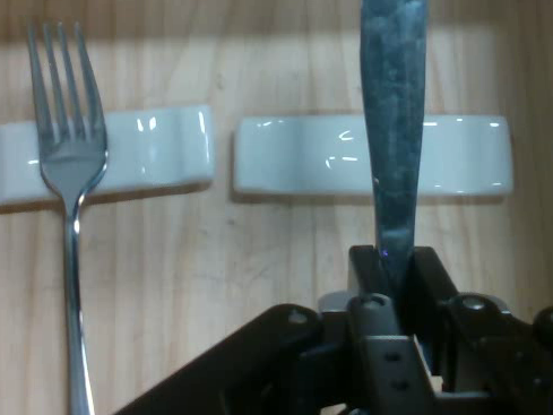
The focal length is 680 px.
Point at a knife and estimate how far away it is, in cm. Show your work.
Location: (394, 15)
Edge pixels: (363, 92), (423, 93)
Size in pixels = sqrt((423 - 363)^2 + (93 - 92)^2) = 60 px
Actual size: about 1.4 cm
Depth = focal length * actual size / size in pixels = 680 * 1.4 / 60 = 15.9 cm
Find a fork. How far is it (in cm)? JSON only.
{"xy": [71, 147], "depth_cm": 27.3}
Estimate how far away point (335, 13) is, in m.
0.296
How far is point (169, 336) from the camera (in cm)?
27.1
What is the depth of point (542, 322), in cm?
13.1
